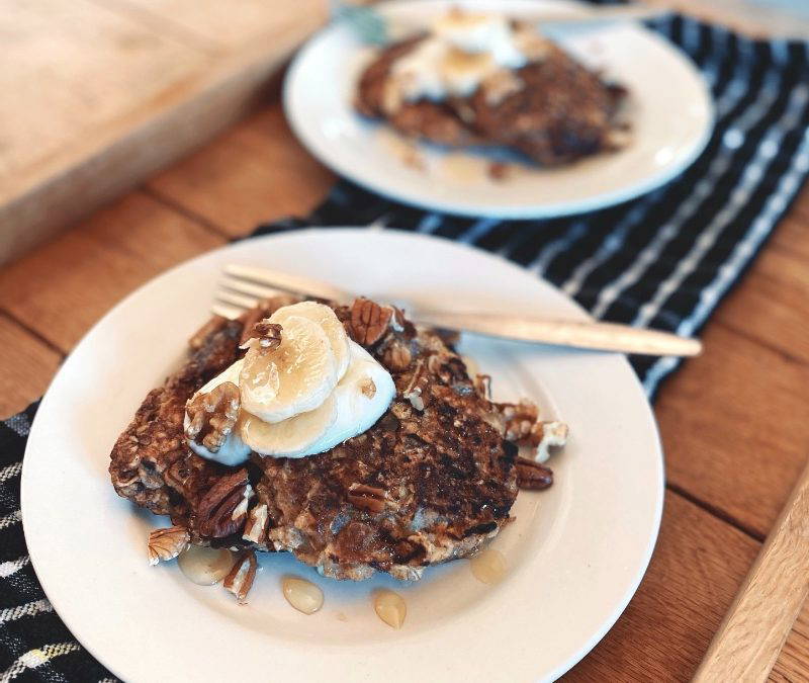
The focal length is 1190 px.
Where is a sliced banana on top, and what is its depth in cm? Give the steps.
Position in the image: (289, 372)
Endpoints: (251, 413), (326, 334)
Size in the image = sqrt((326 - 251)^2 + (413 - 334)^2) = 109 px
Real size ≈ 3.8 cm
Depth = focal length * real size / size in the image = 1190 * 3.8 / 109 = 41.5 cm
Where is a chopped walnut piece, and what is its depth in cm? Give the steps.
Position in the image: (212, 416)
Endpoints: (199, 443), (231, 381)
Size in the image = sqrt((231 - 199)^2 + (443 - 381)^2) = 70 px
Real size ≈ 2.4 cm
Depth = focal length * real size / size in the image = 1190 * 2.4 / 70 = 40.8 cm
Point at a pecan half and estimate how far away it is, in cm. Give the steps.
Position in the image: (225, 506)
Endpoints: (207, 535), (246, 470)
Size in the image = sqrt((246 - 207)^2 + (535 - 470)^2) = 76 px
Real size ≈ 2.7 cm
Depth = focal length * real size / size in the image = 1190 * 2.7 / 76 = 42.3 cm
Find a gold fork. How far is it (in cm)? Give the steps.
Position in the image: (487, 325)
Endpoints: (220, 284), (698, 349)
Size in the image = sqrt((698 - 220)^2 + (349 - 284)^2) = 482 px
Real size ≈ 20.3 cm
Depth = focal length * real size / size in the image = 1190 * 20.3 / 482 = 50.1 cm
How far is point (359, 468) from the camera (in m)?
0.420
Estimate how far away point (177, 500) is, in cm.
42.7
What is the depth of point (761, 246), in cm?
61.0
